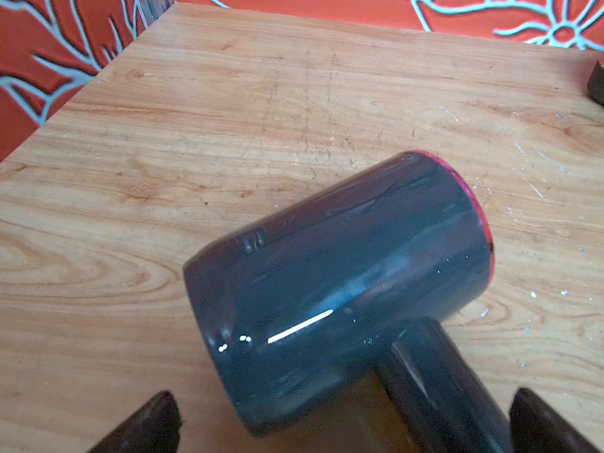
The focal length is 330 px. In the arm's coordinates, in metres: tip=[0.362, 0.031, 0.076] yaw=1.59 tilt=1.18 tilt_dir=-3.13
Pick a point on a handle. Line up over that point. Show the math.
Handle: pixel (454, 419)
Where the gripper would land: (336, 444)
Offset right in the picture: about 0.037 m
Offset up in the picture: about -0.001 m
Picture right, in the arm's axes = (cos(yaw), sin(yaw)) = (cos(1.59), sin(1.59)) = (-0.019, 1.000)
Picture up, in the arm's axes = (-sin(yaw), cos(yaw)) = (-1.000, -0.019)
Move = offset right * picture right + offset up * picture up = 0.037 * (-0.019, 1.000) + (-0.001) * (-1.000, -0.019) = (0.000, 0.037) m
Goal = tip + move = (0.362, 0.031) + (0.000, 0.037) = (0.362, 0.068) m
Distance to move = sqrt(0.000^2 + 0.037^2) = 0.037 m
Lined up already (within 0.02 m)? 0.037 >= 0.02, so no
